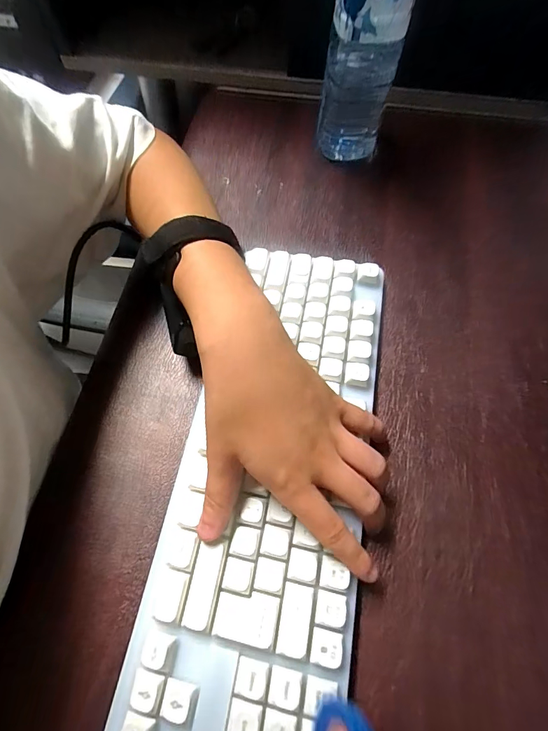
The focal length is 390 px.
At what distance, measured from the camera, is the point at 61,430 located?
318 mm

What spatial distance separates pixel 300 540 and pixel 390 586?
70 mm

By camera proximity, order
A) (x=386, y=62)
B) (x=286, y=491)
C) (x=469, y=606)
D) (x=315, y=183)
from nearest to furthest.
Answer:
(x=286, y=491)
(x=469, y=606)
(x=386, y=62)
(x=315, y=183)

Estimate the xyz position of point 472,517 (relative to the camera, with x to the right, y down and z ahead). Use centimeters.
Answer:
(13.7, 10.4, 28.8)

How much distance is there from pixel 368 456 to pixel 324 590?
84mm

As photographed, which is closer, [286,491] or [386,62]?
[286,491]

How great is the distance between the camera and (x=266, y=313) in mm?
234

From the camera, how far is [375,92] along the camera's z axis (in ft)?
1.18

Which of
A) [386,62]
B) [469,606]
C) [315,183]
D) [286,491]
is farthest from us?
[315,183]

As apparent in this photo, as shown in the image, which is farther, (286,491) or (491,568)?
(491,568)

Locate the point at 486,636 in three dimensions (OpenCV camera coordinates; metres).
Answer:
(0.131, 0.166, 0.262)

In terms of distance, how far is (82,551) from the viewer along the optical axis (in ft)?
0.89

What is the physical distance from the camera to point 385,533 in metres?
0.28

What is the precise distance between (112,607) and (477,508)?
25.6 cm

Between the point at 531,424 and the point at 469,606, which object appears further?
the point at 531,424

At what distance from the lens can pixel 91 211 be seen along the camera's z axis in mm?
279

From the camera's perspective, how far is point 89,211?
0.912ft

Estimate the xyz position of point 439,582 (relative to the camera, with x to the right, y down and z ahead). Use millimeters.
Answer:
(107, 140, 272)

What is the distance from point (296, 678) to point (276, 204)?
1.233 feet

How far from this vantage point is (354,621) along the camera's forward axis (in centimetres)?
24.9

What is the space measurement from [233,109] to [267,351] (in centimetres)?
39.7

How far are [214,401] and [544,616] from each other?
24.6 centimetres

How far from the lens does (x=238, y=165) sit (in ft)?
1.37
